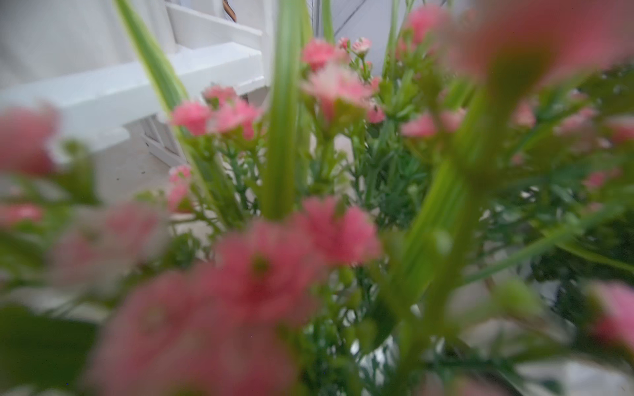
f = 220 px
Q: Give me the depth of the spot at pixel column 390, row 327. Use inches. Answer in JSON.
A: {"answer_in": 3}
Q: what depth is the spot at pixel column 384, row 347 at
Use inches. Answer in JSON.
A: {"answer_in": 3}
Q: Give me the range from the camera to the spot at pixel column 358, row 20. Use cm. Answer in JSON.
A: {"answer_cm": 54}
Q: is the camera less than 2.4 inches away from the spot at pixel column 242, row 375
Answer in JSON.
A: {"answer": true}
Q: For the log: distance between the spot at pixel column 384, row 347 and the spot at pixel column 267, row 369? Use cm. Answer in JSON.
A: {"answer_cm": 5}
